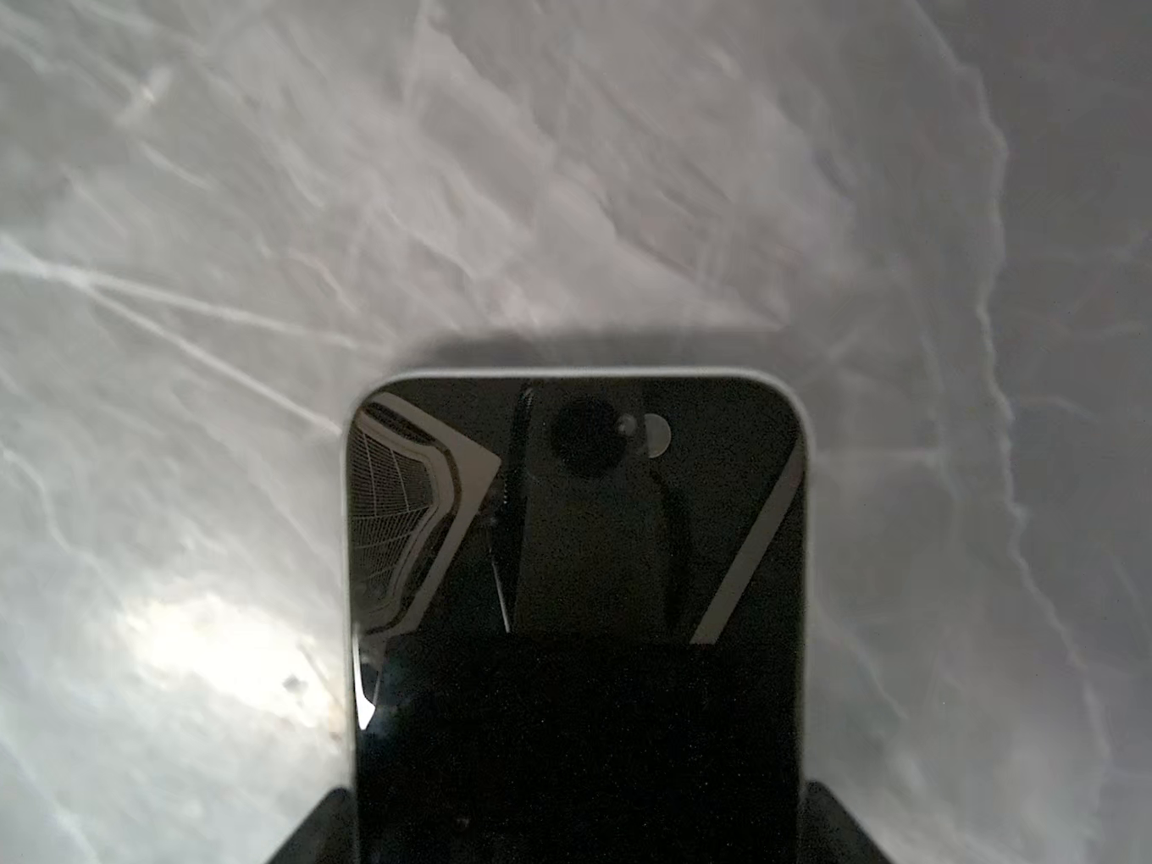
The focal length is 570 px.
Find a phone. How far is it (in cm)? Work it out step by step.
Location: (579, 520)
Edge pixels: (352, 694), (800, 694)
Span in pixels = 800 − 352 = 448 px
Physical span ≈ 6.7 cm
Depth = focal length × physical span ÷ span in pixels = 570 × 6.7 ÷ 448 = 8.5 cm
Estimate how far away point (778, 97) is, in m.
0.094
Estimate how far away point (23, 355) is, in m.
0.089
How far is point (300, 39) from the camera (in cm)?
8.6
